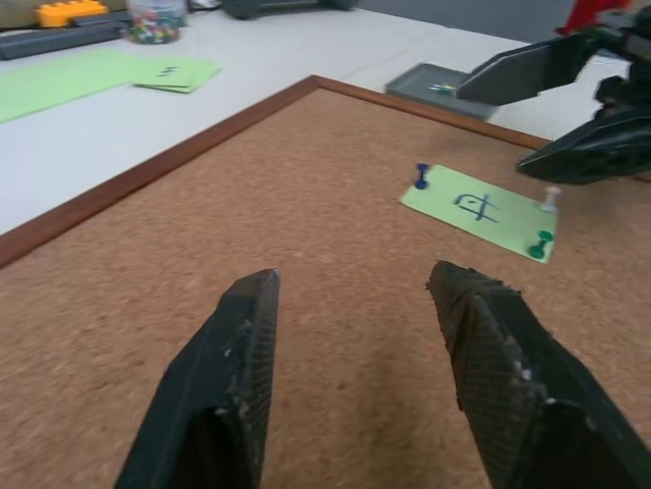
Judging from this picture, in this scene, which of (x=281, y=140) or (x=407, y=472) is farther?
(x=281, y=140)

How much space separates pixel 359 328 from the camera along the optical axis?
15.0 centimetres

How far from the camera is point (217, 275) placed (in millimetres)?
166

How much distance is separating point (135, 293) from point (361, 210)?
111 millimetres

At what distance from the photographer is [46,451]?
0.368 ft

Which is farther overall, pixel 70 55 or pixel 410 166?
pixel 70 55

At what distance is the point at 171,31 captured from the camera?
0.45m

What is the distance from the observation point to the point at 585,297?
0.555 ft

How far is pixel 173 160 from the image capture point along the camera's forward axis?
8.99 inches

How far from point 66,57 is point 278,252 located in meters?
0.39

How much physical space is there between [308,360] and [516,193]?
161 millimetres

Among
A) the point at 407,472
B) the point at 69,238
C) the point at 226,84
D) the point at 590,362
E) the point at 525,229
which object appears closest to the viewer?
the point at 407,472

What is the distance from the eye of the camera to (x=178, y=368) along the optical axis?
6.6cm

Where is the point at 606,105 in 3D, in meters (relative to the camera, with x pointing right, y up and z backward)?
(0.142, 0.071, -0.201)

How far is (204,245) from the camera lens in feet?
0.59

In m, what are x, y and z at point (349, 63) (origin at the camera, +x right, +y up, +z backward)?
(0.025, 0.199, -0.435)

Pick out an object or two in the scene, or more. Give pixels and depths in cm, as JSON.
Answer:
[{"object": "white pushpin", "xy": [549, 199], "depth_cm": 21.7}, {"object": "green pushpin", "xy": [539, 243], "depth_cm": 18.5}]

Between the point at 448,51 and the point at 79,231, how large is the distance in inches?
18.77
